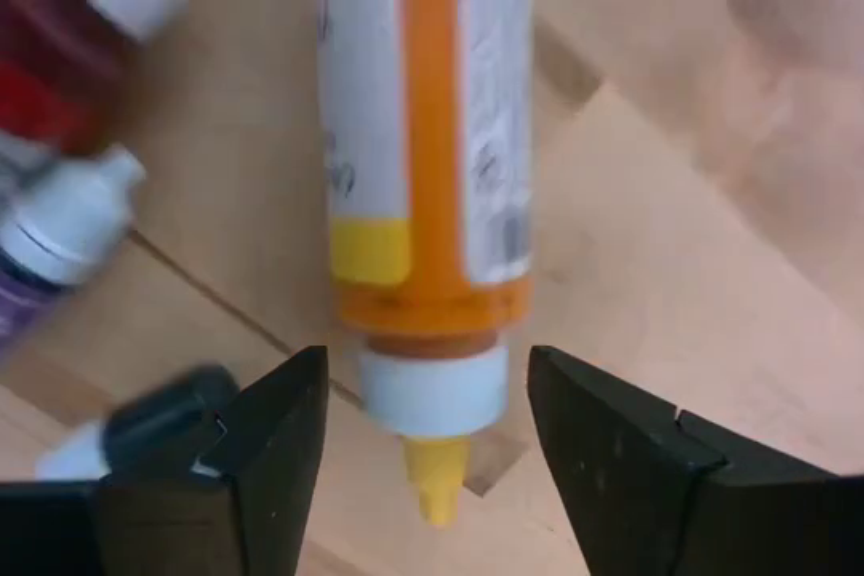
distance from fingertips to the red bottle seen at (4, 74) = 8.8 centimeters
